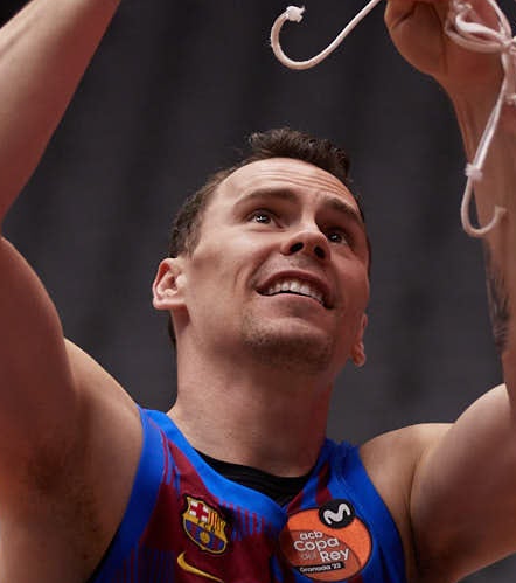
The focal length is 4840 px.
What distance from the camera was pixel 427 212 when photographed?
2433cm

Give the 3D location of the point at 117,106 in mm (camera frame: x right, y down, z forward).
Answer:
(-769, -1008, 26456)

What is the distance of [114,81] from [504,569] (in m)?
7.29

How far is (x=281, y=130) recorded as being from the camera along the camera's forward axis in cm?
768

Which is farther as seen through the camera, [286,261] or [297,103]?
[297,103]

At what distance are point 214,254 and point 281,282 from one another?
0.18 m

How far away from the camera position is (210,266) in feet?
23.7

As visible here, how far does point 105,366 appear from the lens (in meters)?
22.4

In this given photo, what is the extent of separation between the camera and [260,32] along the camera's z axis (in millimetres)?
27012

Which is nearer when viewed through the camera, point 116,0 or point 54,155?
point 116,0

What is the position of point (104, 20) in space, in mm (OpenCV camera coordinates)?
(-204, -359, 6413)

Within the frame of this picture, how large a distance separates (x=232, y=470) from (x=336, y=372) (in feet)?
0.72

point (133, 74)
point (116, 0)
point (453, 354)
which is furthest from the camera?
point (133, 74)

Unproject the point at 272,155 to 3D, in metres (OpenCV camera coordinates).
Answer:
(0.02, -0.21, 7.55)

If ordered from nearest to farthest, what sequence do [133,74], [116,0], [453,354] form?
[116,0], [453,354], [133,74]

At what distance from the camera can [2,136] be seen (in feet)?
20.4

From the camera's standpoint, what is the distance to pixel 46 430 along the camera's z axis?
6.50m

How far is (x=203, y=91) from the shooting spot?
26.2m

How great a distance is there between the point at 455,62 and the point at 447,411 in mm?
14124

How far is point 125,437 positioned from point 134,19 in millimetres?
20883

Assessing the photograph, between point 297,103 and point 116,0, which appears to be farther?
point 297,103

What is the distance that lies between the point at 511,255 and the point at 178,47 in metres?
19.9

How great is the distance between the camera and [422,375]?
22040 mm
